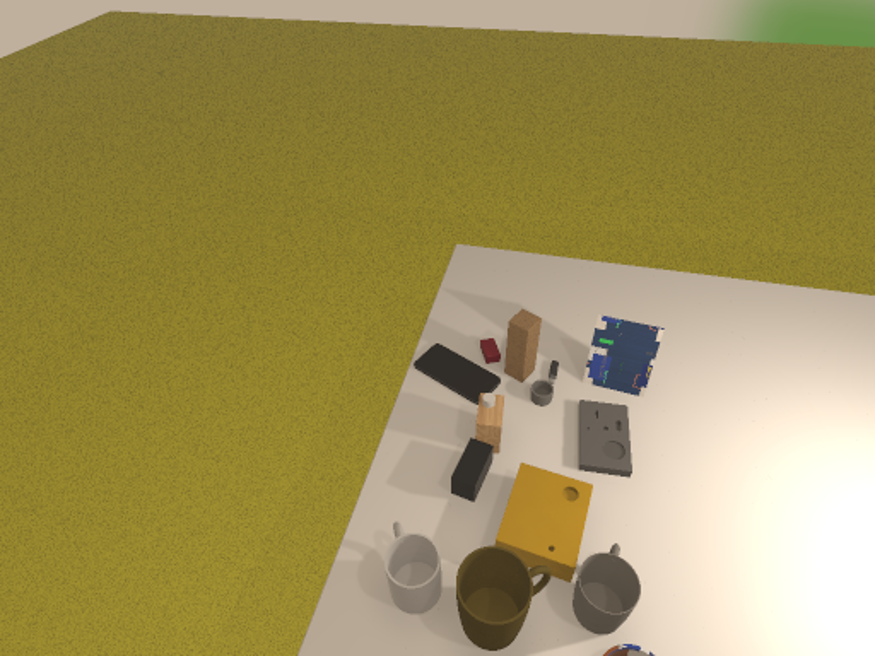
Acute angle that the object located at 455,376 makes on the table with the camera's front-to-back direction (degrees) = 50°
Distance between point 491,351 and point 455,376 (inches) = 3.5 inches
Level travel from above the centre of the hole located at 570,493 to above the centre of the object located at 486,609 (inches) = 7.8 inches
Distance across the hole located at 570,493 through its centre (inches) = 1.0 inches
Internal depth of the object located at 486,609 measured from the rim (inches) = 4.2 inches
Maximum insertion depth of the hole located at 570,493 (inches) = 0.4 inches
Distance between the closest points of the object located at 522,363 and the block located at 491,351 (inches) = 0.9 inches
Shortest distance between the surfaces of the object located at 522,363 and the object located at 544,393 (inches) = 1.0 inches
